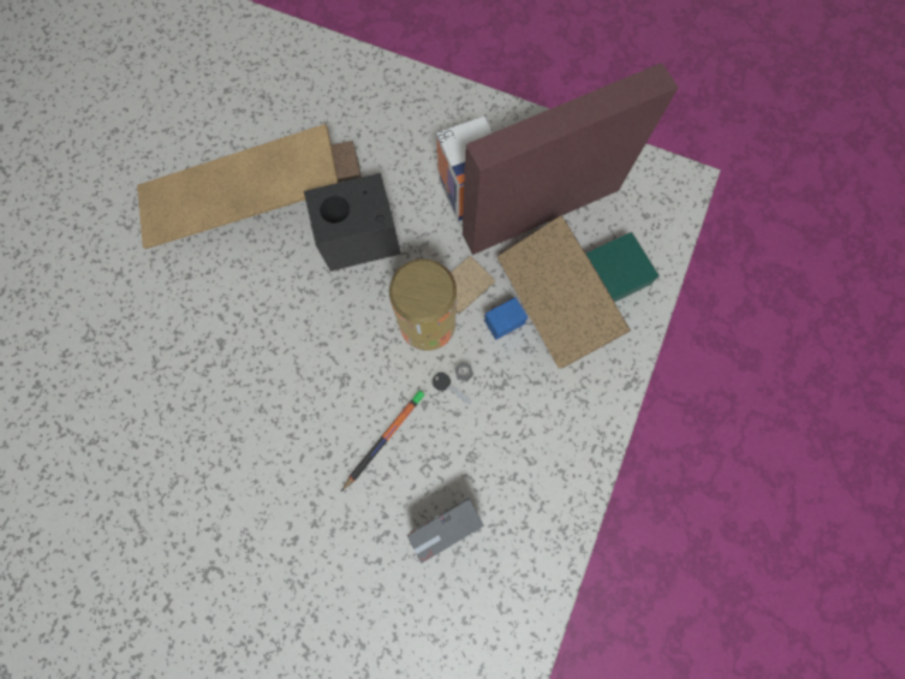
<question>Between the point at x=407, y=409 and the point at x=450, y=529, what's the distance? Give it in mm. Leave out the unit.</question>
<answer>140</answer>
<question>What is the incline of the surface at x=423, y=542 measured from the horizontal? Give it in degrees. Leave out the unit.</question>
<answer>0</answer>
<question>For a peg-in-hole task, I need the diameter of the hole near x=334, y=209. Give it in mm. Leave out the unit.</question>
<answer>33</answer>
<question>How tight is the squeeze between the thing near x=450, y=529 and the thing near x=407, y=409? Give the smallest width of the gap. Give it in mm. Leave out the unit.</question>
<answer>80</answer>
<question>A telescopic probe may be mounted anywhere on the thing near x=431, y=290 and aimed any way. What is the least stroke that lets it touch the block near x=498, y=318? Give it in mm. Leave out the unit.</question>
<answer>33</answer>
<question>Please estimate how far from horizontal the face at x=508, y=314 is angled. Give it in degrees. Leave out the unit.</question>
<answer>0</answer>
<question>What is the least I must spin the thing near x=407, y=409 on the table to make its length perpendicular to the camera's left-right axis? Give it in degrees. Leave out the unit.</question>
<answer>38</answer>
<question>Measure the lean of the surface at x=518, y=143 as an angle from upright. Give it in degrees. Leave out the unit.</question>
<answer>90</answer>
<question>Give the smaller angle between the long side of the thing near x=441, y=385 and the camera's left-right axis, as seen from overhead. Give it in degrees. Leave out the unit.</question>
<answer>37</answer>
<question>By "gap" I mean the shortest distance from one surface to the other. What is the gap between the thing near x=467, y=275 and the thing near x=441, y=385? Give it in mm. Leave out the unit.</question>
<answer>72</answer>
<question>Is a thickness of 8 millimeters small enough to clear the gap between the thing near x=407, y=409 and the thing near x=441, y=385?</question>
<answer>yes</answer>
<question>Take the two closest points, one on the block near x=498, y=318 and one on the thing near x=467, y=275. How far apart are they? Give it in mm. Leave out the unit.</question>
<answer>25</answer>
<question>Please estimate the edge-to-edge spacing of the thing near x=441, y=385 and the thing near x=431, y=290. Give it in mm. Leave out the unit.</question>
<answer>26</answer>
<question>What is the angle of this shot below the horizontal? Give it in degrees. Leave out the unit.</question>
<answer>76</answer>
